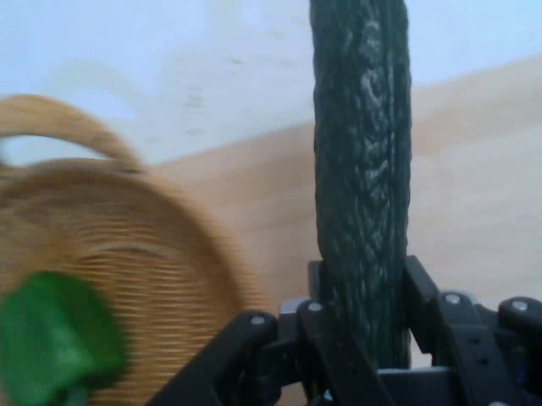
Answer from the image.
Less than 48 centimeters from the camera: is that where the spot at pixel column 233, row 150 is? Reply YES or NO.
YES
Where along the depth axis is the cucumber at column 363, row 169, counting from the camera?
15.7 centimeters
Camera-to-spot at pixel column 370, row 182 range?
15.7 centimeters
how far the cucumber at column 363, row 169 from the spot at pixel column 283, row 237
19.7 centimeters
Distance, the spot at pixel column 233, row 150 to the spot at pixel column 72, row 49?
15.8 centimeters
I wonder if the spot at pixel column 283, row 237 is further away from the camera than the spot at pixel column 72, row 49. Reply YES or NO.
NO
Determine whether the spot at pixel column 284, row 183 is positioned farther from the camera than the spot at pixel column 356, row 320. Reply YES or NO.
YES
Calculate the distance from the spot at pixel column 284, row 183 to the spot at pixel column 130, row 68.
15.0 centimeters
